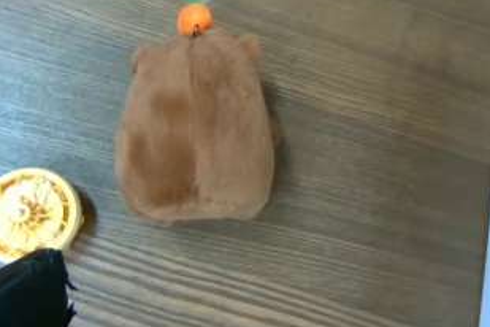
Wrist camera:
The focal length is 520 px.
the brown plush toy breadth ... 7.5cm
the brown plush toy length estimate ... 12.5cm
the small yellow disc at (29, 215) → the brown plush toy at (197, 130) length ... 10.8cm
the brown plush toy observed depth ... 25.3cm
